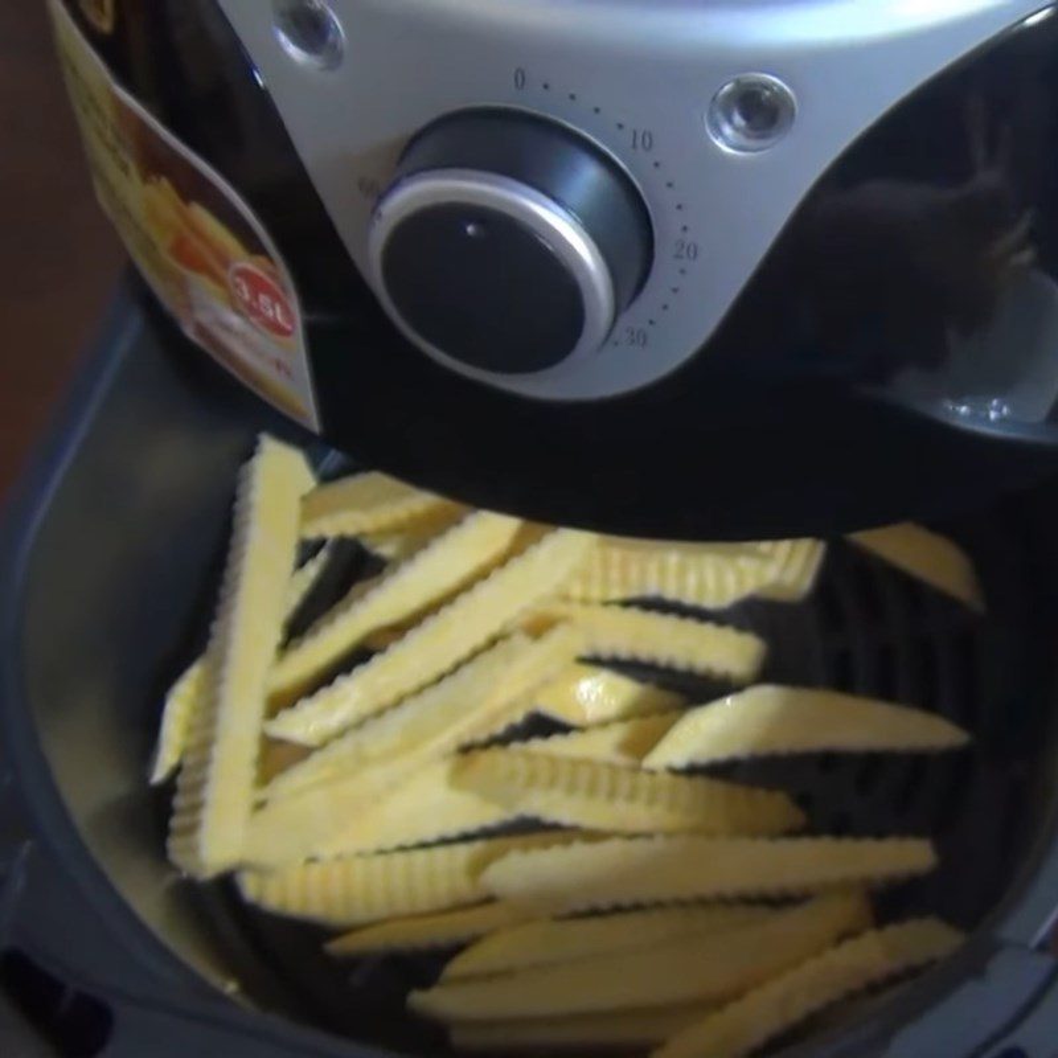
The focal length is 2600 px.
**Question:** 0.03 metres: is the silver trim located at (x=516, y=209) wider than that?
**Answer:** Yes.

**Question:** the crinkle-cut fry located at (x=655, y=967), width
Reply in plain English.
**Answer:** The true width of the crinkle-cut fry located at (x=655, y=967) is 0.012 metres.

**Question:** Who's farther from the camera here, the crinkle-cut fry located at (x=655, y=967) or the temperature dial located at (x=508, y=242)? Reply in plain English.
**Answer:** Between the temperature dial located at (x=508, y=242) and the crinkle-cut fry located at (x=655, y=967), the one that lies farther from the camera is the crinkle-cut fry.

